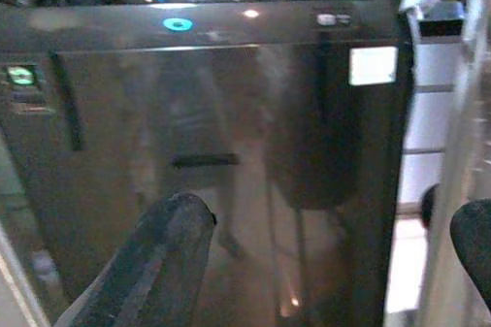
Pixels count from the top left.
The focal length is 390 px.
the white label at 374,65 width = 6.1cm.
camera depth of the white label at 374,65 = 50.8cm.
